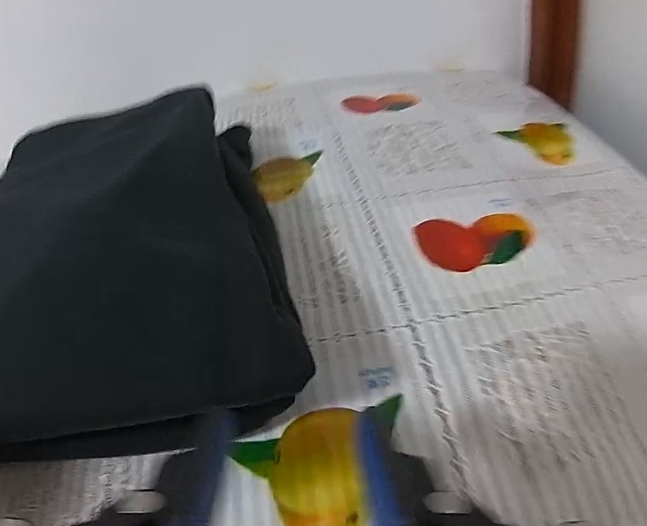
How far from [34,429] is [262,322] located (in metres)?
0.111

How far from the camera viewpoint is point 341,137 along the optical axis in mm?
391

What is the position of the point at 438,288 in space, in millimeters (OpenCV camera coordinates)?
(66, 14, 249)

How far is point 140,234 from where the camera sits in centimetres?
21.4

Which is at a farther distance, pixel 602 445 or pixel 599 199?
pixel 599 199

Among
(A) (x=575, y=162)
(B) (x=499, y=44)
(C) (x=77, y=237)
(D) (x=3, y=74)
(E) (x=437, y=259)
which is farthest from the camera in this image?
(B) (x=499, y=44)

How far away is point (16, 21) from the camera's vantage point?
39.2 centimetres

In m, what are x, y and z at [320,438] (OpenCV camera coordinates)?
(0.000, 0.078, 0.189)

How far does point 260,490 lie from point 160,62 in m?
0.487

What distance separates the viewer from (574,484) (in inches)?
6.06

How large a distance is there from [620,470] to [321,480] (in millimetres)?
139

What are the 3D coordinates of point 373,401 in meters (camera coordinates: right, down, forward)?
(0.024, 0.064, 0.201)

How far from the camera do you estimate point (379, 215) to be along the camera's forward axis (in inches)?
11.90

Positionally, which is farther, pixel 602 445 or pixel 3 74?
pixel 3 74

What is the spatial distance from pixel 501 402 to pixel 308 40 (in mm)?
461

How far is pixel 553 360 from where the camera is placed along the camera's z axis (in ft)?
0.665

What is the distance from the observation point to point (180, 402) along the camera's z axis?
154 millimetres

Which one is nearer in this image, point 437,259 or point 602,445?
point 602,445

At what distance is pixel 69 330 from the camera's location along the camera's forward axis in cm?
17.5

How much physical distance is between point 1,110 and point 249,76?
338 mm

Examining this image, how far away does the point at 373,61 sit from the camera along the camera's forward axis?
51.9 cm

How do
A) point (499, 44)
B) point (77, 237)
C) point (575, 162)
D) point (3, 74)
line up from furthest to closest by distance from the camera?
point (499, 44)
point (3, 74)
point (575, 162)
point (77, 237)

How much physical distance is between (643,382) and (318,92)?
427 mm
